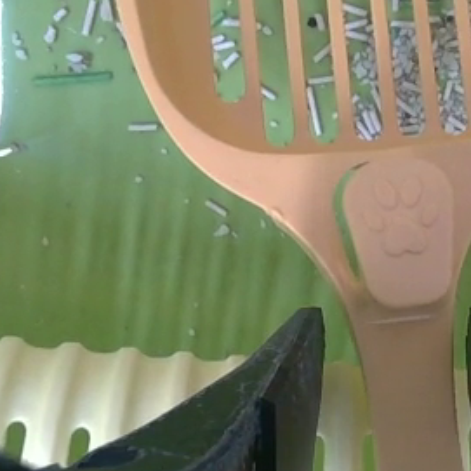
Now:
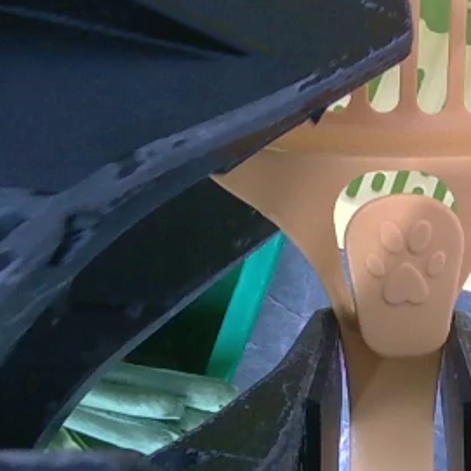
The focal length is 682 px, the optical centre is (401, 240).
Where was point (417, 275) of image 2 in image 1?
moved
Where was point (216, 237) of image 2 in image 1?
out of view
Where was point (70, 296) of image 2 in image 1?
out of view
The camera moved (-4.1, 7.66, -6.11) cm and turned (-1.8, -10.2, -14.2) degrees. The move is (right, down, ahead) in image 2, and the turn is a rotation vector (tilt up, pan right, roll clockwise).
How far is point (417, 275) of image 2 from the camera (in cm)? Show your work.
In image 1: it moved, so can't triangulate
Depth by eye ≈ 12.3 cm
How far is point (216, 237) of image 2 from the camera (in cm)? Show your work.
In image 1: out of view, so can't triangulate
Depth by eye ≈ 16.9 cm
